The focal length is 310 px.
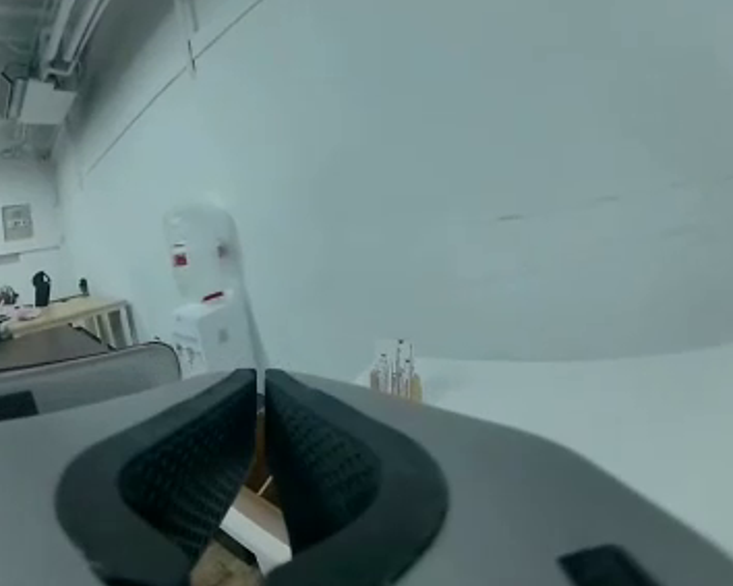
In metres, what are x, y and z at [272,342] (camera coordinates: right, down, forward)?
(-0.419, 0.239, 1.423)

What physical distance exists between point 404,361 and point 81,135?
367.6 centimetres

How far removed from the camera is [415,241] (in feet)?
3.227

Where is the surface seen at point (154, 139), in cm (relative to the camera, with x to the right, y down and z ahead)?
(-127.5, -92.0, 145.8)

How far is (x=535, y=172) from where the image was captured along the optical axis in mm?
777

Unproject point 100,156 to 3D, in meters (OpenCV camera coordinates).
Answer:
(-2.298, -1.133, 1.897)

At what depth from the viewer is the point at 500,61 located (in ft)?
2.300

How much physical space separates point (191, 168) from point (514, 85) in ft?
4.807

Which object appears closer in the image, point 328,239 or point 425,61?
point 425,61

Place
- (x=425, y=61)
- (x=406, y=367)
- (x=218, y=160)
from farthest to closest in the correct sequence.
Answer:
(x=218, y=160) > (x=425, y=61) > (x=406, y=367)

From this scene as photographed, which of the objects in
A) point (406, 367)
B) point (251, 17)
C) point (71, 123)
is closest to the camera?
point (406, 367)

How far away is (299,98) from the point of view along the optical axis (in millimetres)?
974

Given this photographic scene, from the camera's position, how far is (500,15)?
64.7cm

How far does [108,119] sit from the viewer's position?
66.65 inches

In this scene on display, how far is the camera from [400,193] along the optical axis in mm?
953

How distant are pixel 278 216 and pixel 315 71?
1.895ft

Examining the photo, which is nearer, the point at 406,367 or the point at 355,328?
the point at 406,367

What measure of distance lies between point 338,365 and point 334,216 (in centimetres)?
58.3

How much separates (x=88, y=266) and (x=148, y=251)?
1.949 m

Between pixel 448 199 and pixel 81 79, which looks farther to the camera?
pixel 81 79

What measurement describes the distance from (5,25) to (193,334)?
3051 mm

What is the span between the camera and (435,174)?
88.7 centimetres

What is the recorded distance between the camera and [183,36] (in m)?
1.093
